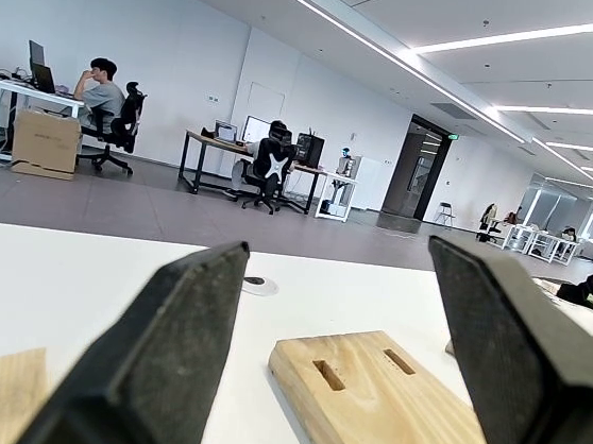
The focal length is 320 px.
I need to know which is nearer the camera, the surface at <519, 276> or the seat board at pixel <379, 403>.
The surface at <519, 276> is closer.

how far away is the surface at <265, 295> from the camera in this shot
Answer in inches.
17.0 in from the camera.

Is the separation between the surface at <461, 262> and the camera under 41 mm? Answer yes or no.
No

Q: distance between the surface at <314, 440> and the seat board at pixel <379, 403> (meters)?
Looks like 0.057 m.

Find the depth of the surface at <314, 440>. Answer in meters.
That's 0.222 m.

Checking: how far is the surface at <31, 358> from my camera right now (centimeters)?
The camera is 23.3 cm from the surface at <31, 358>.

